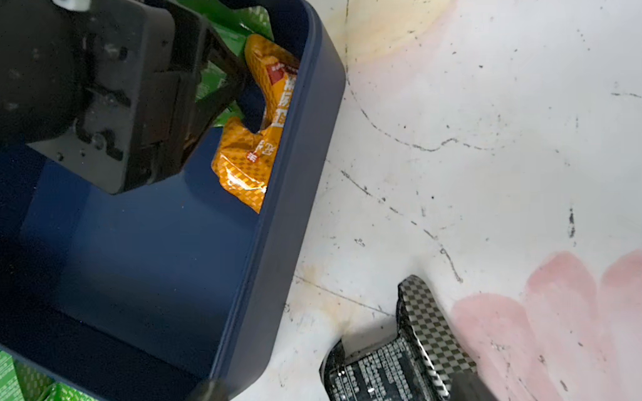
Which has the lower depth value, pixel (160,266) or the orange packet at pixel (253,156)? the orange packet at pixel (253,156)
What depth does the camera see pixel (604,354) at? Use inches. 7.5 in
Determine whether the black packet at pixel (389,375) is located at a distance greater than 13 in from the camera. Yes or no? no
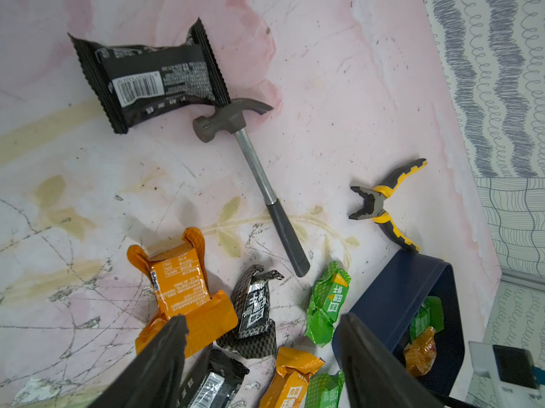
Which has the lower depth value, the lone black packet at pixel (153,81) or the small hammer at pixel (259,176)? the lone black packet
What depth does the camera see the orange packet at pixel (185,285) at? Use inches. 6.3 in
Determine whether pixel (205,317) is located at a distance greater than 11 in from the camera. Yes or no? no
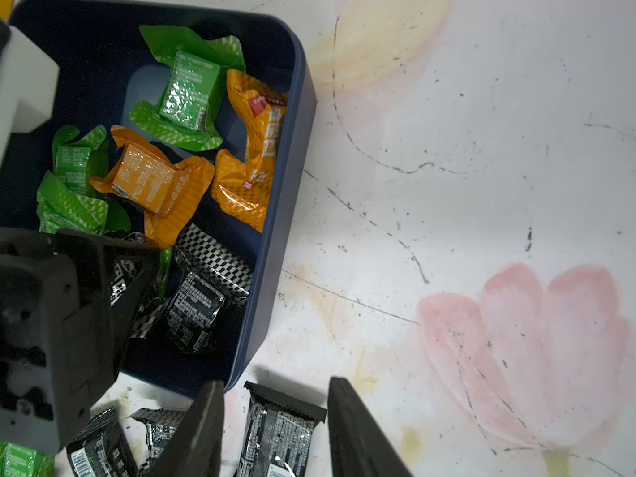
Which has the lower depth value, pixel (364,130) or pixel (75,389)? pixel (75,389)
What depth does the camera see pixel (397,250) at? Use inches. 7.8 in
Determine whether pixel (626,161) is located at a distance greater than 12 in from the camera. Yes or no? no
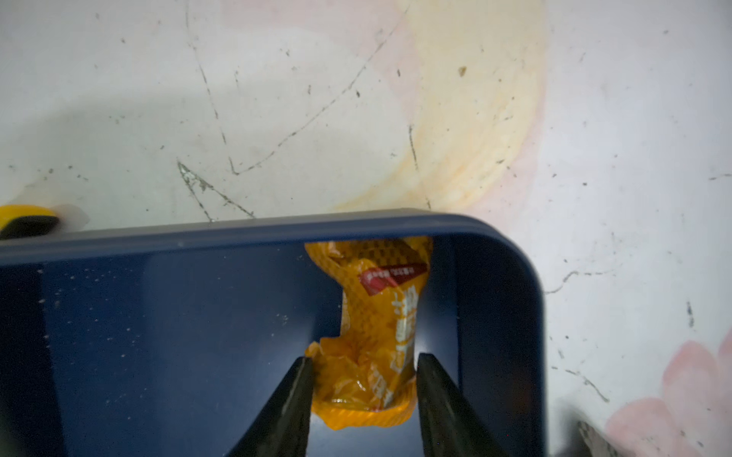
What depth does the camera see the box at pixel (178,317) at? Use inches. 4.6 in
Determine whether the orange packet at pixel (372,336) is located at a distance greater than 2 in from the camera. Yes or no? yes
